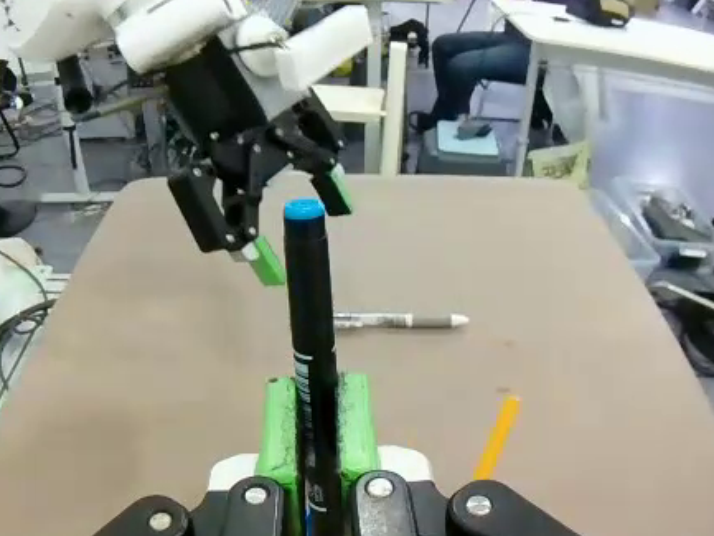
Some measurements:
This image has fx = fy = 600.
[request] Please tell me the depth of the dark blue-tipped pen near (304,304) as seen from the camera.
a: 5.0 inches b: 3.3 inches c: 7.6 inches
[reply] a
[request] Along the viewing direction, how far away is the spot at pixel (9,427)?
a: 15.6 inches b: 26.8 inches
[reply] a
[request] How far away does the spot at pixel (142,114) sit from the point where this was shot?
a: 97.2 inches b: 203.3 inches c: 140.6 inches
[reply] a
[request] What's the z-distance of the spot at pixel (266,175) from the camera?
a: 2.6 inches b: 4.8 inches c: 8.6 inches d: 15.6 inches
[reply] d
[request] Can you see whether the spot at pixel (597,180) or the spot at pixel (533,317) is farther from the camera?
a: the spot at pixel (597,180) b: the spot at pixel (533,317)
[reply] a
